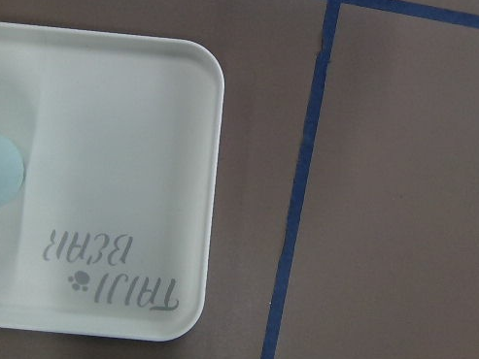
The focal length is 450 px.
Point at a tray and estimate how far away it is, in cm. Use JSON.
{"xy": [116, 138], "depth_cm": 33.9}
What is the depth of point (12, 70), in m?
0.336
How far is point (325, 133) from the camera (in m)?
0.345
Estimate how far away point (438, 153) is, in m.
0.348
